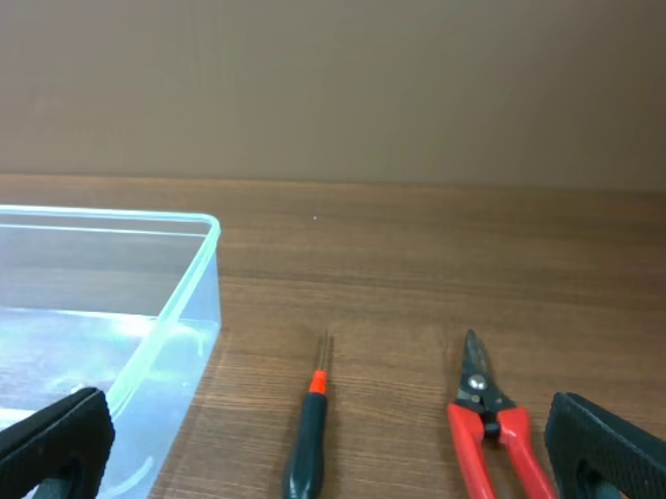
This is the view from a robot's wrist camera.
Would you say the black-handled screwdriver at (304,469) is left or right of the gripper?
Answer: Left
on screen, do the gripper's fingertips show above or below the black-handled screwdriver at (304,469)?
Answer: Above
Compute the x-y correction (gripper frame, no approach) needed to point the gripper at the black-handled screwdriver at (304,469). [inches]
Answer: Left 1 in, then down 6 in
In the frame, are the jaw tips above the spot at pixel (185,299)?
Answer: No
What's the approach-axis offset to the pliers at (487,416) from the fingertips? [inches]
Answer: About 6 in
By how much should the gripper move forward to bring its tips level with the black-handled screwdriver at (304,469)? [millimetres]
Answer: About 104 mm
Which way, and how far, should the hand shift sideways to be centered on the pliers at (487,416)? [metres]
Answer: Right 0.10 m
